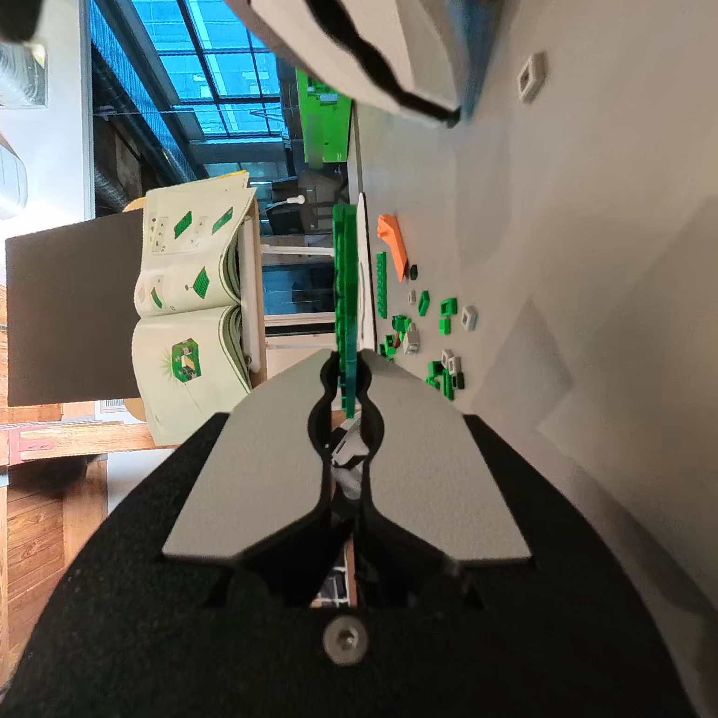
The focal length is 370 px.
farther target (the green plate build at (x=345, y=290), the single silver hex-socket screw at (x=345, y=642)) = the green plate build
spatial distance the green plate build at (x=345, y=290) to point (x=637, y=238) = 0.06 meters
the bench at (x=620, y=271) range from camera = 0.09 meters
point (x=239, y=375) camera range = 0.45 meters
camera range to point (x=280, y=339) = 4.06 meters
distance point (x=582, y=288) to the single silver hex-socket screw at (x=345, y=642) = 0.09 meters
